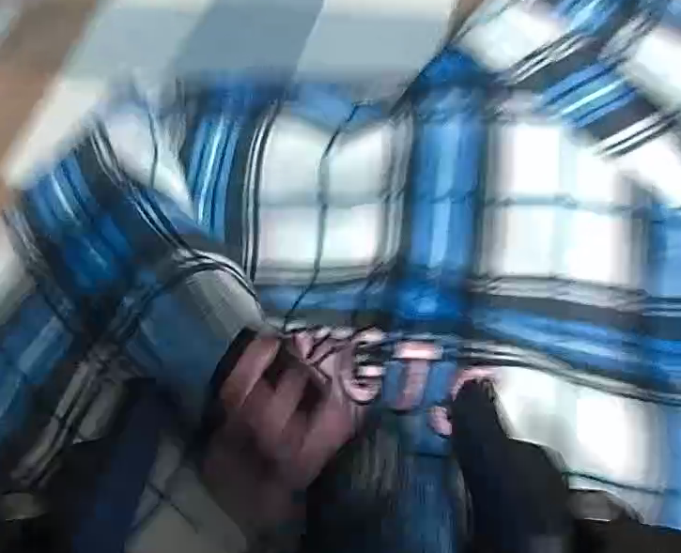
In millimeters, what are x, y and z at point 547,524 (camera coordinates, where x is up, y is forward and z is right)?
(-41, 85, 34)

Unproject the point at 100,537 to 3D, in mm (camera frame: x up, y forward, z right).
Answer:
(-38, 72, -33)

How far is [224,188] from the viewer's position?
7.45 inches

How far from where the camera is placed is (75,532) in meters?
0.07

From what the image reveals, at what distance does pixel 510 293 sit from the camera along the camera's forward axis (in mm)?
161

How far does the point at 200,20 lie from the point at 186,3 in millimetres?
23

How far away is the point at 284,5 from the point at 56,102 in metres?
0.12

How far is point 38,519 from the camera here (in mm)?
68

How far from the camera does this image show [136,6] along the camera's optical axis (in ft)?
0.90

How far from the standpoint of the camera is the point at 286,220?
18.3cm

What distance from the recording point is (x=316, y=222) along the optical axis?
182mm

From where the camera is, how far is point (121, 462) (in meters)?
0.08

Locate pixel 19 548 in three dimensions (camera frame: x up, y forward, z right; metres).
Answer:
(-0.037, 0.063, -0.042)

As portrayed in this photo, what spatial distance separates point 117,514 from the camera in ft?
0.26

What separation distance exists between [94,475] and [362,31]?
0.708 feet
